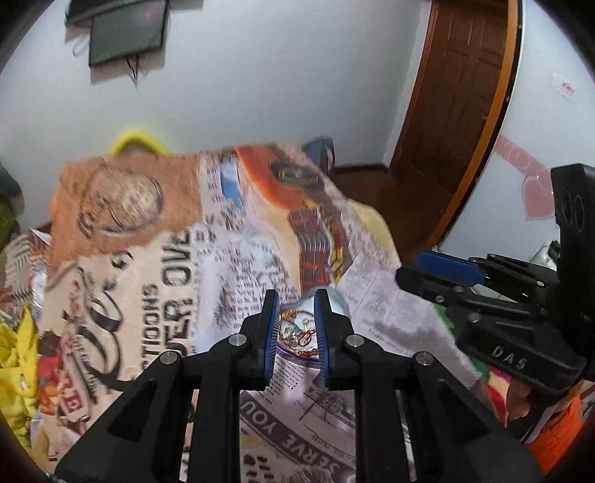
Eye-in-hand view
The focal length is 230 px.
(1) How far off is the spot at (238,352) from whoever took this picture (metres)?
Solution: About 0.070 m
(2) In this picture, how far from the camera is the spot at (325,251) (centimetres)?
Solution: About 37.7 cm
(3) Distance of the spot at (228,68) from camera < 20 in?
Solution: No
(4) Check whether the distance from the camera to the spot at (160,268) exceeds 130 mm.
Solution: Yes
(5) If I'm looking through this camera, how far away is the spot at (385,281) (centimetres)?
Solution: About 34.1 cm
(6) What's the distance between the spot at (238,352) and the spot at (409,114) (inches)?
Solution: About 84.7 in
